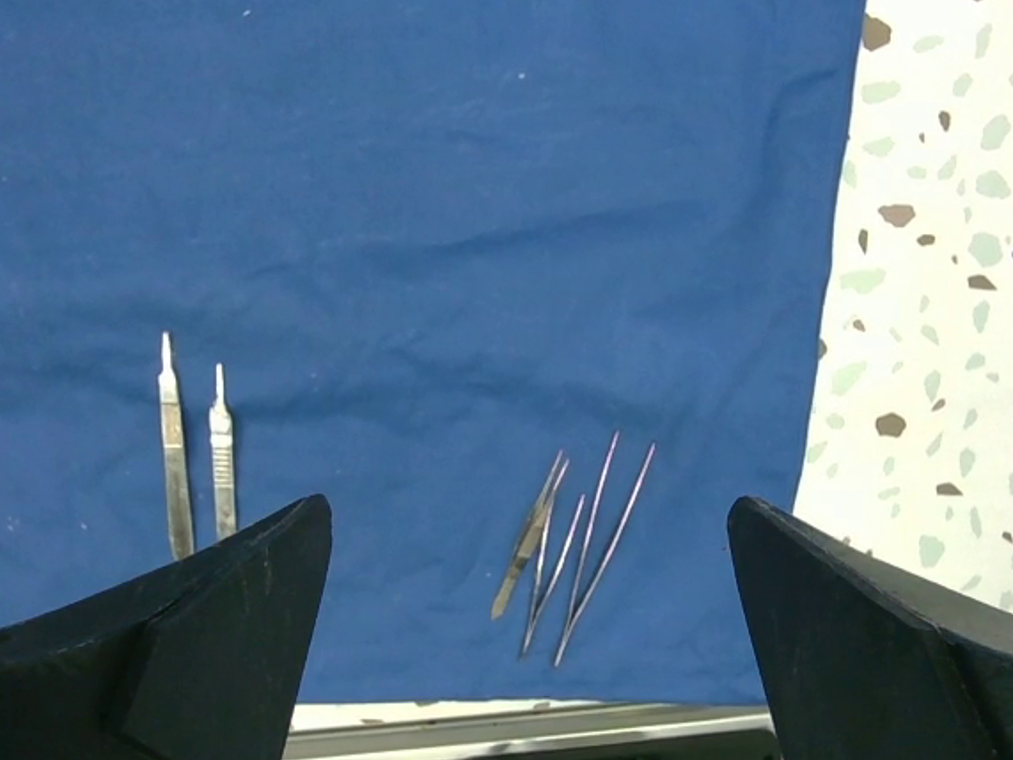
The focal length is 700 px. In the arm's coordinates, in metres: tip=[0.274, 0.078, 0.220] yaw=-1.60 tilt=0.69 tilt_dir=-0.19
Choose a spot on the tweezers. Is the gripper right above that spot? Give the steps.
Tweezers: pixel (527, 544)
Spot straight below the gripper: (480, 388)
Offset right in the image ~ 0.024 m
Offset up in the image ~ -0.084 m
Image right, in the arm's axes = (cos(yaw), sin(yaw)) = (cos(-1.60), sin(-1.60)) = (-0.029, -1.000)
Image up, in the arm's axes = (-sin(yaw), cos(yaw)) = (1.000, -0.029)
Move = offset right * image right + offset up * image up = 0.024 * (-0.029, -1.000) + (-0.084) * (1.000, -0.029) = (-0.085, -0.022) m
Goal = tip + move = (0.274, 0.078) + (-0.085, -0.022) = (0.189, 0.056) m
Distance to move = sqrt((-0.085)**2 + (-0.022)**2) = 0.088 m
Lined up (within 0.02 m)? 0.088 >= 0.02, so no
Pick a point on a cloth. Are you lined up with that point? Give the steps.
Cloth: pixel (472, 233)
Spot straight below the gripper: (480, 388)
Offset right in the image ~ -0.003 m
Offset up in the image ~ 0.074 m
Image right, in the arm's axes = (cos(yaw), sin(yaw)) = (cos(-1.60), sin(-1.60)) = (-0.029, -1.000)
Image up, in the arm's axes = (-sin(yaw), cos(yaw)) = (1.000, -0.029)
Move = offset right * image right + offset up * image up = -0.003 * (-0.029, -1.000) + 0.074 * (1.000, -0.029) = (0.074, 0.001) m
Goal = tip + move = (0.274, 0.078) + (0.074, 0.001) = (0.348, 0.079) m
Distance to move = sqrt(0.074**2 + 0.001**2) = 0.074 m
Lined up (within 0.02 m)? 0.074 >= 0.02, so no
